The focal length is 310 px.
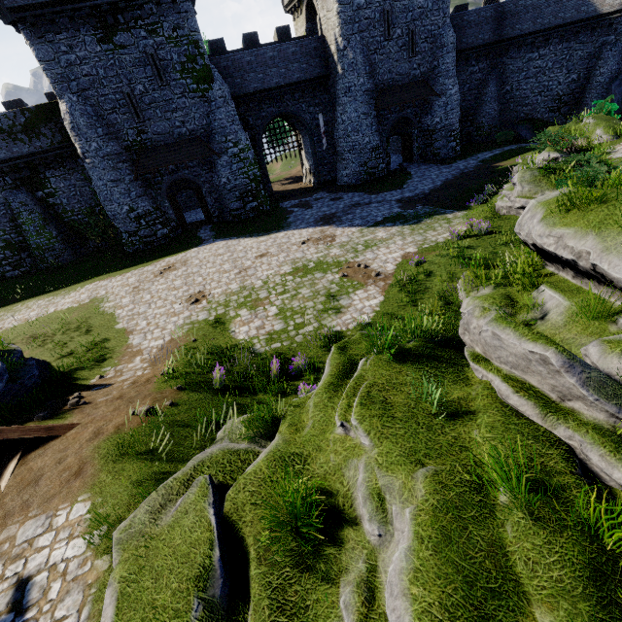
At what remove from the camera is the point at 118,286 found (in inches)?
725

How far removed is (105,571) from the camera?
14.6 feet

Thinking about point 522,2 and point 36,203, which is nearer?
point 36,203

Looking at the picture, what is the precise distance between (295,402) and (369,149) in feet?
86.8

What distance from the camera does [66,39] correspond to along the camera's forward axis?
18.5m

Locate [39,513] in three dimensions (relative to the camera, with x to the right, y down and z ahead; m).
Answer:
(-4.78, 3.57, 5.48)

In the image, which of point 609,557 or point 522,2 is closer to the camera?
point 609,557

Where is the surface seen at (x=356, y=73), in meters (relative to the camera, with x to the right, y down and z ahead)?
(3.52, -18.52, 24.23)

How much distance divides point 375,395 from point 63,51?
26951 millimetres

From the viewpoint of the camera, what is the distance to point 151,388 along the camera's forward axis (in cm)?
920

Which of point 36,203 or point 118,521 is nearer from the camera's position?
point 118,521

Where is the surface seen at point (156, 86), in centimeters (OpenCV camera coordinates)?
(-1037, -1508, 2094)

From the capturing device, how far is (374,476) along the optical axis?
13.3 ft

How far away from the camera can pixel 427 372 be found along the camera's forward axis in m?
5.63

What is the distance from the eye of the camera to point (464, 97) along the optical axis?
30.6 meters

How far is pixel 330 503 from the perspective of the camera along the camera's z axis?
429 cm

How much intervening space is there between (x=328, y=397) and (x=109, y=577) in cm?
413

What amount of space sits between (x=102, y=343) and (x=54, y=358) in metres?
1.99

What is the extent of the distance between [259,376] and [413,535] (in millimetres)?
6523

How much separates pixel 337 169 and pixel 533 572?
31.6 m

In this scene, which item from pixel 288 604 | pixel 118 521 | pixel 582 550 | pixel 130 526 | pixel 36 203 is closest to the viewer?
pixel 582 550

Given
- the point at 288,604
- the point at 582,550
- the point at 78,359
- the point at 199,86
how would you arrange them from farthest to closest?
1. the point at 199,86
2. the point at 78,359
3. the point at 288,604
4. the point at 582,550

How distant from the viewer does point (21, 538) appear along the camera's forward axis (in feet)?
16.8
